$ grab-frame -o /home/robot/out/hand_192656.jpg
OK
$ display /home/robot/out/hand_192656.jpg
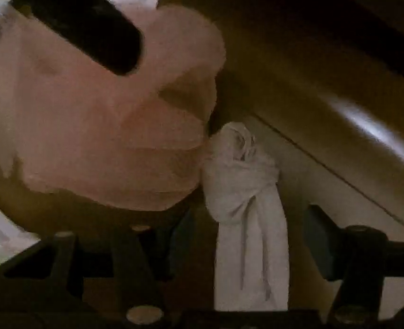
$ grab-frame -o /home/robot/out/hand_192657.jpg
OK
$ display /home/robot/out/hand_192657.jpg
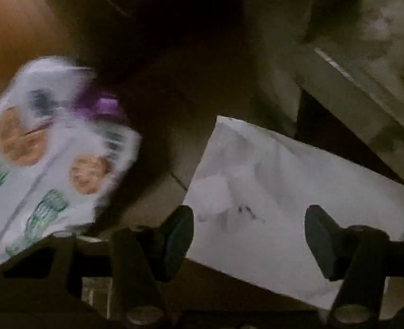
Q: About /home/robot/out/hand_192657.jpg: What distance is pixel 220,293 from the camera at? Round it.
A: 7 in.
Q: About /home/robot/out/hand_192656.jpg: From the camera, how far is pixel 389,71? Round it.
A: 8 in.
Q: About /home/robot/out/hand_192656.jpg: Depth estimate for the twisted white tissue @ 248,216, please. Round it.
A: 8 in.
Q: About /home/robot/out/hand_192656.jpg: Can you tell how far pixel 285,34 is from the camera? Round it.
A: 9 in.
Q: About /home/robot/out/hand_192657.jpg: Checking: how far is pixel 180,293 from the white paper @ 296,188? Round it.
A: 3 in.
